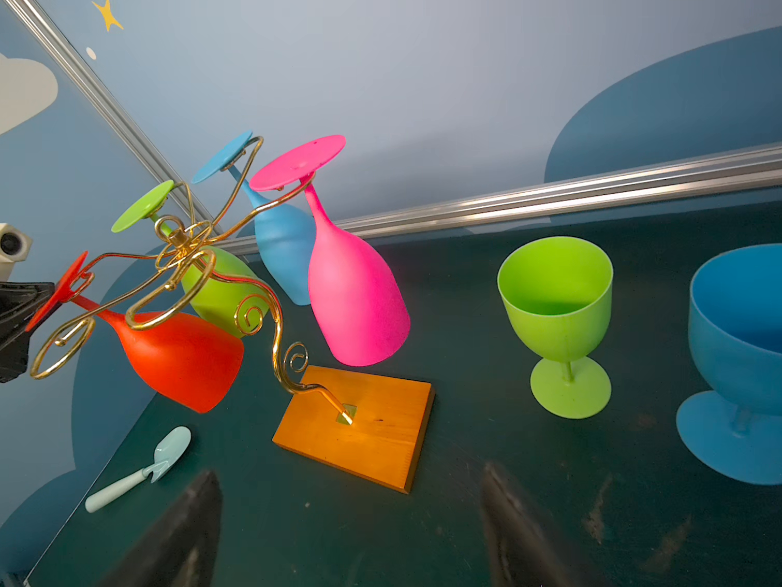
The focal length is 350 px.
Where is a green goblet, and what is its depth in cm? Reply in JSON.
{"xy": [555, 275], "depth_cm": 32.7}
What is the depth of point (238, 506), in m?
0.483
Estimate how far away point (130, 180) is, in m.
0.807
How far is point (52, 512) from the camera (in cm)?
68.2
